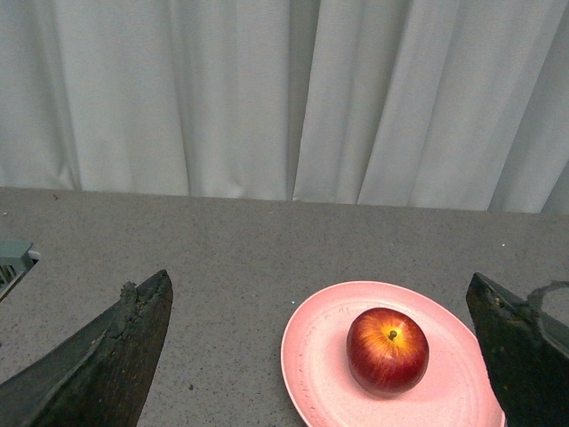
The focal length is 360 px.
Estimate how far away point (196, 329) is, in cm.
43.0
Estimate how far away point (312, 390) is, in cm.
36.2
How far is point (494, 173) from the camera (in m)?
0.672
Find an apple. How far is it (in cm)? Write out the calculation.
Location: (388, 350)
Opposite edges: (388, 309), (388, 397)
Size in pixels = 397 - 309 = 88 px
Real size ≈ 8.3 cm
Distance = focal length × real size / size in pixels = 360 × 8.3 / 88 = 34.0 cm
